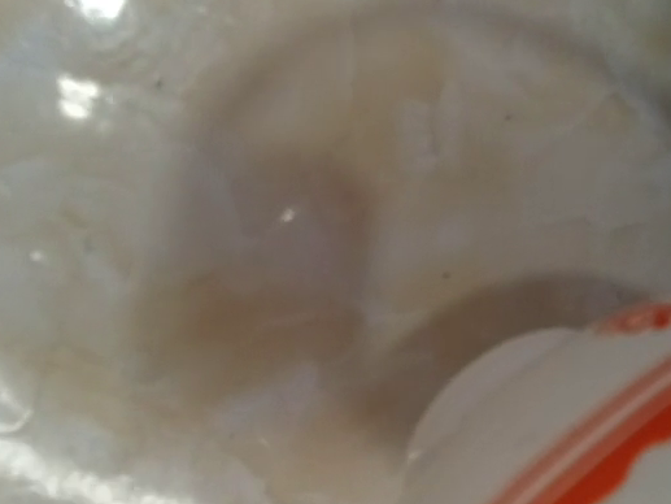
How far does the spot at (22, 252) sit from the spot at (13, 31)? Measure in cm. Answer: about 4.1 centimeters
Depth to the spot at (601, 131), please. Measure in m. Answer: about 0.140 meters
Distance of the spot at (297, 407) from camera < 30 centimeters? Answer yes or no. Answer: yes
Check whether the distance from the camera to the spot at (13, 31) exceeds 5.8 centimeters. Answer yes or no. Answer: yes
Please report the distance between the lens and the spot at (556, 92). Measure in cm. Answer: about 13.6 centimeters
